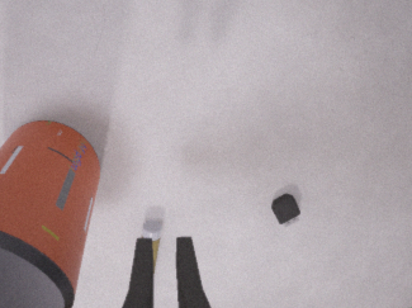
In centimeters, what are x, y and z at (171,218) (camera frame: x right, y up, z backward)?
(-2.7, -5.2, -23.9)

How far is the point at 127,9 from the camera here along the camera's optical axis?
15.8 centimetres

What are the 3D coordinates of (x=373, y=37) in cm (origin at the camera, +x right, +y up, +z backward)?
(12.4, 8.4, -18.9)

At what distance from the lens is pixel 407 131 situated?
0.236 m

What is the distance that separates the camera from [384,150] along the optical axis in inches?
9.51

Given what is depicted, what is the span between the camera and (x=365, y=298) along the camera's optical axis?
0.381 metres

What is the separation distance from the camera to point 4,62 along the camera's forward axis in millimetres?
156

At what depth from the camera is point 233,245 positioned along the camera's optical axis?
0.266 m

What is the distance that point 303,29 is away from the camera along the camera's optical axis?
180 millimetres

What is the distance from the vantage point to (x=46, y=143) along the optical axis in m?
0.154
